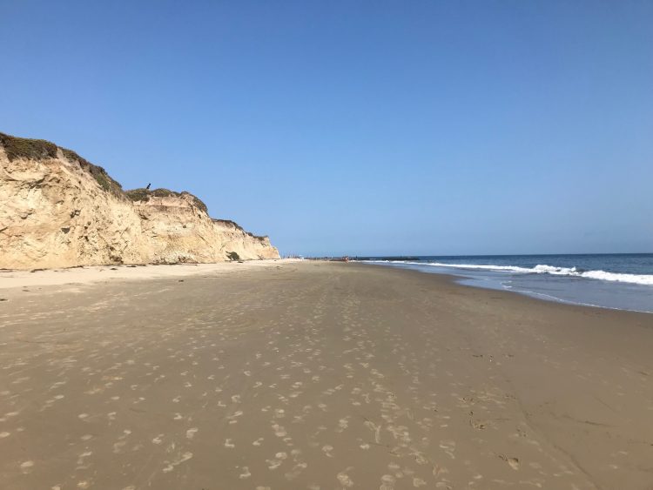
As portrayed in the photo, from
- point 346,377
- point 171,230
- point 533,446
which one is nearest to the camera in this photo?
point 533,446

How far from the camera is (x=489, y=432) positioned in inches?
173

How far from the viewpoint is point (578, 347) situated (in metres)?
8.54

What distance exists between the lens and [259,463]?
361cm

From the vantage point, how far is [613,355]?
7871mm

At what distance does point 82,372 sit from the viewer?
5.93 m

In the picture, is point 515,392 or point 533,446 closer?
point 533,446

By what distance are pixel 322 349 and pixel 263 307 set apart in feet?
19.0

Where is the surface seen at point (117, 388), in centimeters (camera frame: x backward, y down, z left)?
(-538, 214, 311)

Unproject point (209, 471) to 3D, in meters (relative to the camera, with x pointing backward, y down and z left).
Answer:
(-3.46, 2.17, 1.12)

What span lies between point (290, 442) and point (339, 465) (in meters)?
0.67

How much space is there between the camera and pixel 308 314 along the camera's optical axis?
40.1ft

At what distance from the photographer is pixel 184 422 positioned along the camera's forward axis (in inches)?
173

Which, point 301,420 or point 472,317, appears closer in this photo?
point 301,420

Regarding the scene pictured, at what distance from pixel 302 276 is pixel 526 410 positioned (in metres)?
27.9

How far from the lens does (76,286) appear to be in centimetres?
1634

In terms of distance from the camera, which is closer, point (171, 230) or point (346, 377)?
point (346, 377)

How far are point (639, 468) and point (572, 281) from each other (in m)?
30.5

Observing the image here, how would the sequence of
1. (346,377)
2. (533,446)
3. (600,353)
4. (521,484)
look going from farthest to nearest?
1. (600,353)
2. (346,377)
3. (533,446)
4. (521,484)

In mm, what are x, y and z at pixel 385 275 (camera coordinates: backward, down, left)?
(-36812, 3109, -5996)

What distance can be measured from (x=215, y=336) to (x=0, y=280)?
15092 mm

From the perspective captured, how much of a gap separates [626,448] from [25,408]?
7.25 meters

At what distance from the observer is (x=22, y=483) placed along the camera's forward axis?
10.3ft
